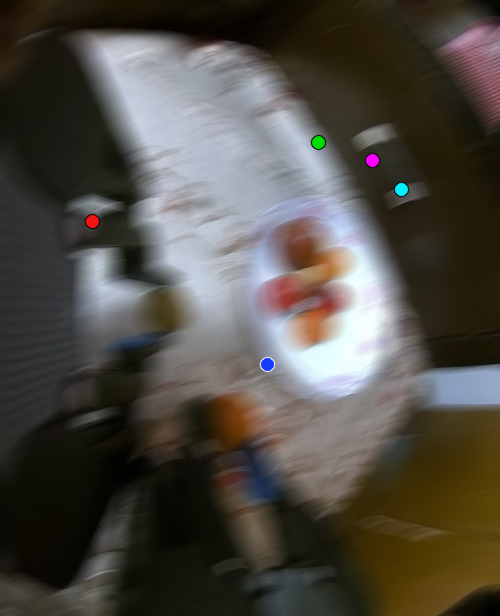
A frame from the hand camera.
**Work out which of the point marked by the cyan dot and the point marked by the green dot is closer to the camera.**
point marked by the cyan dot

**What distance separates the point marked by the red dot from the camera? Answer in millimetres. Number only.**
65

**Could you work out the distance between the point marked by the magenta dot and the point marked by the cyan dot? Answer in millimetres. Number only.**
52

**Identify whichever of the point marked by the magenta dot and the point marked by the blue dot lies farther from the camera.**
point marked by the magenta dot

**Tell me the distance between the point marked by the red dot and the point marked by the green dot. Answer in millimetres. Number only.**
328

